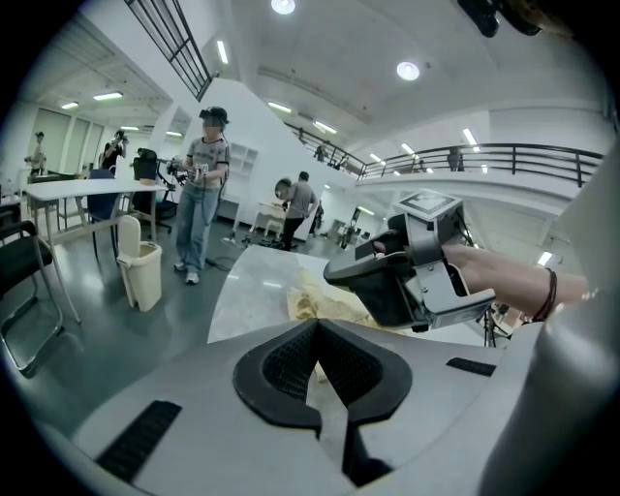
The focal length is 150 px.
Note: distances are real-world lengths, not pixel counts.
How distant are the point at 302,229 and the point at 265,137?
2613 mm

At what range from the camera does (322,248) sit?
178.02 inches

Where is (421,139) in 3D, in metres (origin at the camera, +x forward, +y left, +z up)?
(4.233, -4.209, 4.267)

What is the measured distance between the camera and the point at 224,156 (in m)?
1.057

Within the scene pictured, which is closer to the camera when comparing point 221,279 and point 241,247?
point 221,279

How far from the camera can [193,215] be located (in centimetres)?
112.7

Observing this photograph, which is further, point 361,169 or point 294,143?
point 361,169

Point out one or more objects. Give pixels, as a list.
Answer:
- pants [320, 299]

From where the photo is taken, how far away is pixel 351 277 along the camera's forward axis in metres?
0.167

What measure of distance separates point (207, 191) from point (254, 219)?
8.408 feet

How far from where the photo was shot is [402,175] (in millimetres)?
3409

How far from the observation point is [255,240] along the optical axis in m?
2.850

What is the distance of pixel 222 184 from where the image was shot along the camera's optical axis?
120.5 centimetres

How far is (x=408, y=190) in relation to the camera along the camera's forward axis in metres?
3.267

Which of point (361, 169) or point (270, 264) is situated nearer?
point (270, 264)

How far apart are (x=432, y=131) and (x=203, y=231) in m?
7.024

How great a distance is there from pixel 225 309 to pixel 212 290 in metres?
1.280

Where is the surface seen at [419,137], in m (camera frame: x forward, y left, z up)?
(4.185, -4.086, 4.296)
